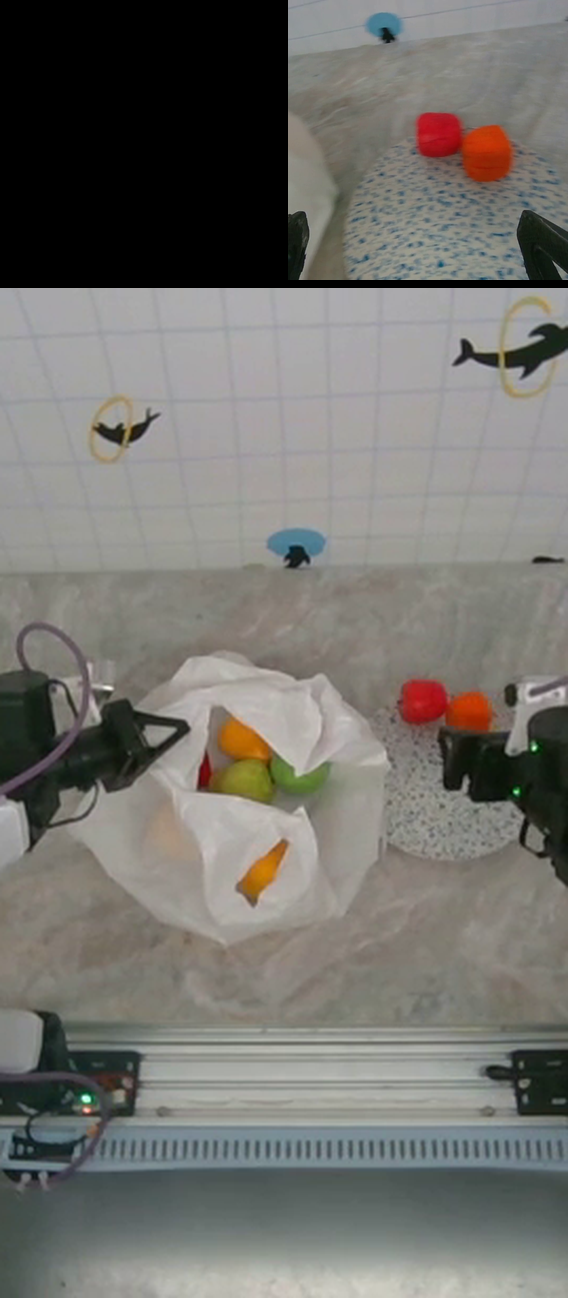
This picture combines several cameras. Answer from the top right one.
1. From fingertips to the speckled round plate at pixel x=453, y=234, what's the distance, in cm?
Roughly 17.5 cm.
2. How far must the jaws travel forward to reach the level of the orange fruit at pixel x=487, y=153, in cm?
Roughly 13.6 cm.
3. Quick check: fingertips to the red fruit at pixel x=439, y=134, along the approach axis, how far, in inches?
Roughly 6.8 in.
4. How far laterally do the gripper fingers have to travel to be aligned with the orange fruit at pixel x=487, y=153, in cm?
Right: 7.8 cm.
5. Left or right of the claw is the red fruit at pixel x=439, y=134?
Right.
